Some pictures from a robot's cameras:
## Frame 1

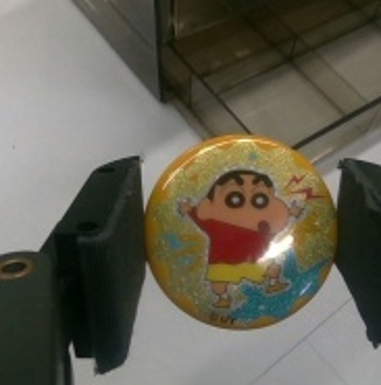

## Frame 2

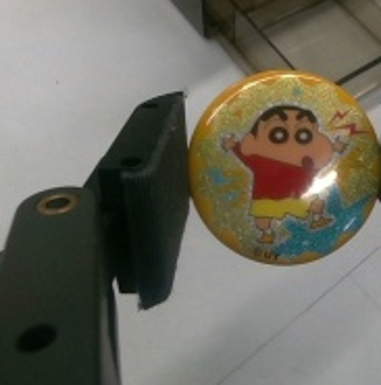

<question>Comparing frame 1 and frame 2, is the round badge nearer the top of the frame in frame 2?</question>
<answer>Yes</answer>
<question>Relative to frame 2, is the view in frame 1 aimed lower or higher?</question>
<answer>Higher</answer>
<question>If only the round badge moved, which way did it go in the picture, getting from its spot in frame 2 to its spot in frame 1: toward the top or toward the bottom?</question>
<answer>Toward the bottom</answer>
